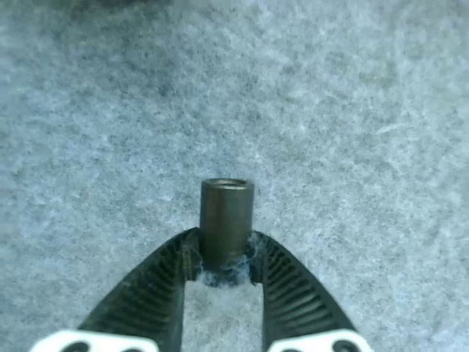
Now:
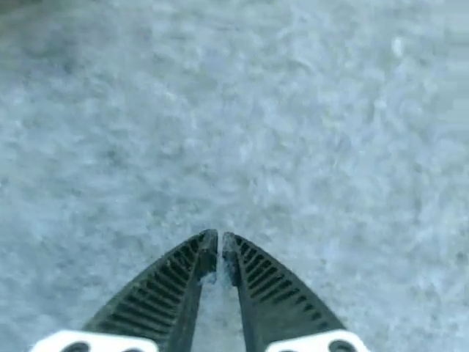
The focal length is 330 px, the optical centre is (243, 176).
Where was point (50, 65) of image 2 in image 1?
[151, 87]
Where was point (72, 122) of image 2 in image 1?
[160, 155]
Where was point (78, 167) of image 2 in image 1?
[156, 200]
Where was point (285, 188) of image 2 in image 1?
[333, 278]
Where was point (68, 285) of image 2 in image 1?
hidden
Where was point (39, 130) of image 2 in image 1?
[127, 151]
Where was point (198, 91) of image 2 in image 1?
[287, 162]
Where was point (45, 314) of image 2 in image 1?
hidden
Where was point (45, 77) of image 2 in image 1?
[144, 98]
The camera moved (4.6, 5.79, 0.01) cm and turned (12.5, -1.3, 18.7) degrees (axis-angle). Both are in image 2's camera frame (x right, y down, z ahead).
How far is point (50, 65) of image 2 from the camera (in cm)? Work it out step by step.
In image 1: (151, 87)
Lens distortion: small
Without the rotation = (151, 87) rotated by (-12.5, 1.3, -18.7) degrees = (150, 192)
Shift in y = 192 - 65 = 127 px
Pixels from centre = 192 - 176 = 16 px
Depth = (focal length * move down - pixels from centre * move ahead) / shift = (330 * 5.79 - 16 * 0.01) / 127 = (1910.7 - 0.16) / 127 = 1910.54 / 127 = 15.0 cm
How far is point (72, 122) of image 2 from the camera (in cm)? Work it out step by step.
In image 1: (160, 155)
Lens distortion: small
Without the rotation = (160, 155) rotated by (-12.5, 1.3, -18.7) degrees = (176, 253)
Shift in y = 253 - 122 = 131 px
Pixels from centre = 253 - 176 = 77 px
Depth = (focal length * move down - pixels from centre * move ahead) / shift = (330 * 5.79 - 77 * 0.01) / 131 = (1910.7 - 0.77) / 131 = 1909.93 / 131 = 14.6 cm
